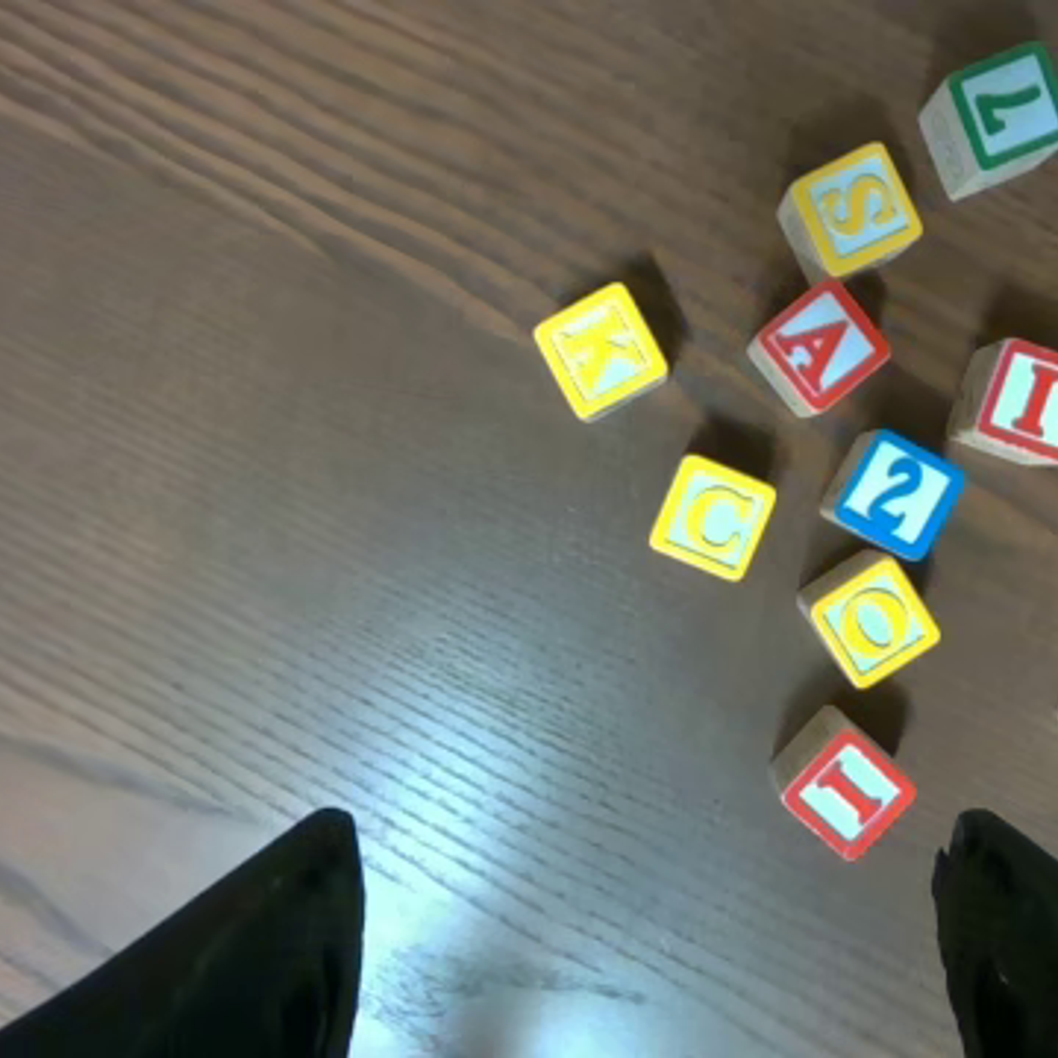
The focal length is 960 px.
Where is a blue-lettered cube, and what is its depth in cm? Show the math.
Pixel: (900, 486)
Edges: (841, 464), (944, 521)
Size in pixels = sqrt((944 - 841)^2 + (521 - 464)^2) = 118 px
True size ≈ 3.4 cm
Distance from the camera = focal length * true size / size in pixels = 960 * 3.4 / 118 = 27.7 cm
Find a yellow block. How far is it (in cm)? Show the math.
Pixel: (598, 348)
Edges: (576, 306), (627, 398)
Size in pixels = sqrt((627 - 576)^2 + (398 - 306)^2) = 105 px
True size ≈ 3.1 cm
Distance from the camera = focal length * true size / size in pixels = 960 * 3.1 / 105 = 28.3 cm
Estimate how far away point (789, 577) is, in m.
0.310
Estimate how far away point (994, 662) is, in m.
0.311
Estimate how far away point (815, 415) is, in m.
0.306
